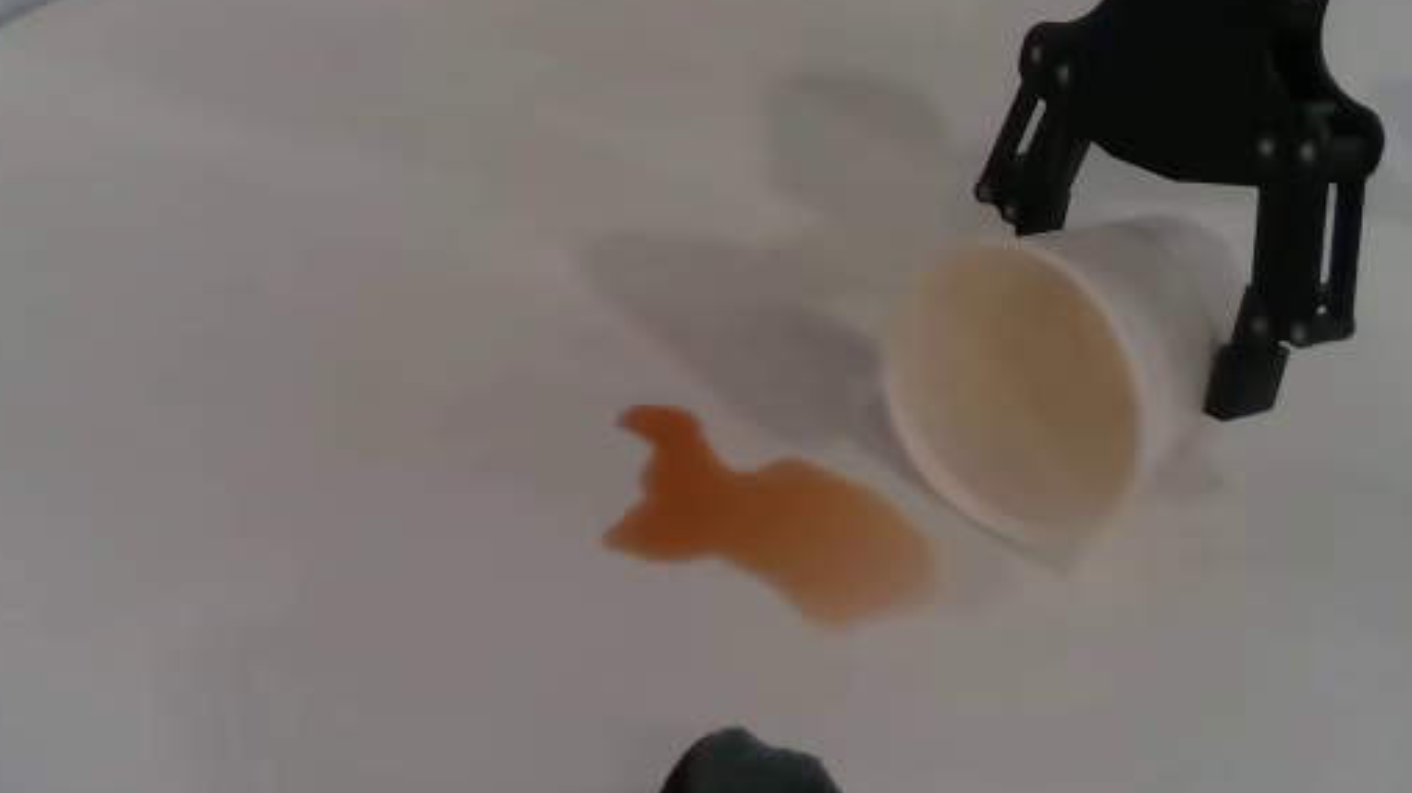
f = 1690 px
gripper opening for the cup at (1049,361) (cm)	7.6
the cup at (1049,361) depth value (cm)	40.8
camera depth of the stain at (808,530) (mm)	401
